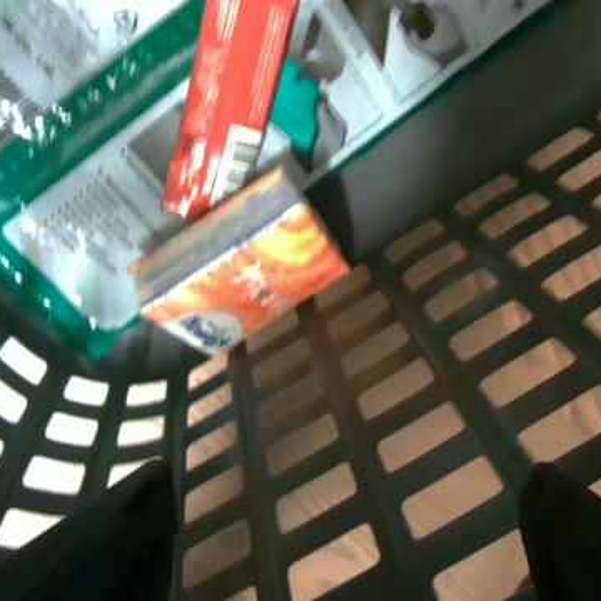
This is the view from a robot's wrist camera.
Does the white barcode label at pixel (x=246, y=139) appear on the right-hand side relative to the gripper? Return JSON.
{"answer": false}
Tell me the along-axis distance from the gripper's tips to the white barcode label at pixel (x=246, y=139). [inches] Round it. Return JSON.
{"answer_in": 6}
